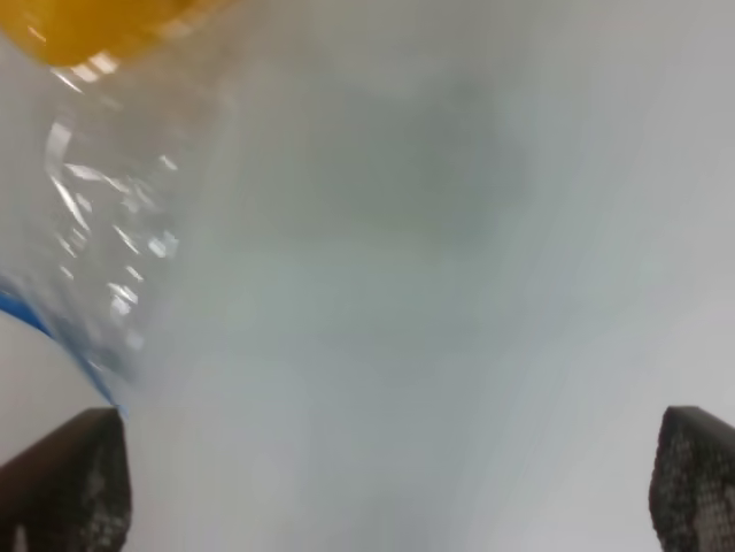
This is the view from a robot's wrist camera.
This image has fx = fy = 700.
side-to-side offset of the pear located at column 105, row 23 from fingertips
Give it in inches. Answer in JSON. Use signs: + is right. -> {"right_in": -3.9}
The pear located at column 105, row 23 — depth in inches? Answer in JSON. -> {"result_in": 10.9}
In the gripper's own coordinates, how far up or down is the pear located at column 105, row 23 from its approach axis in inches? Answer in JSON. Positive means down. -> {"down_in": -2.3}
